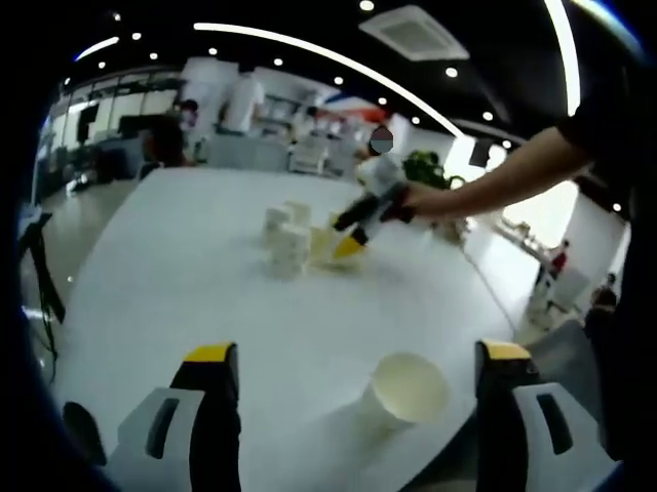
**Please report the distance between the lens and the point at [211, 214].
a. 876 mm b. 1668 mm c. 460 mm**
c

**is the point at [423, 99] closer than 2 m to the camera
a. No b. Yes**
a

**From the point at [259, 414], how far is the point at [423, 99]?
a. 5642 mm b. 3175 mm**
a

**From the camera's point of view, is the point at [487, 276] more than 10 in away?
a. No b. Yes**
b

